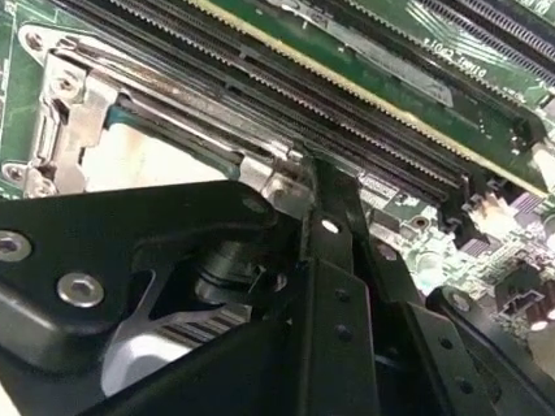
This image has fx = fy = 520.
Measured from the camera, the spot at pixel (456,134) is 10.9 centimeters away.
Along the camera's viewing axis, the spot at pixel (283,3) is 11.0 centimeters out.
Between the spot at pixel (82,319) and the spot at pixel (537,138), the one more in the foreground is the spot at pixel (82,319).
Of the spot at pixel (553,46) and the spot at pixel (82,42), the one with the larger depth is the spot at pixel (82,42).
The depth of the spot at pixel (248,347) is 8.2 centimeters.
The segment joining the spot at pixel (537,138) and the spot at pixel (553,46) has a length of 2.2 centimeters.
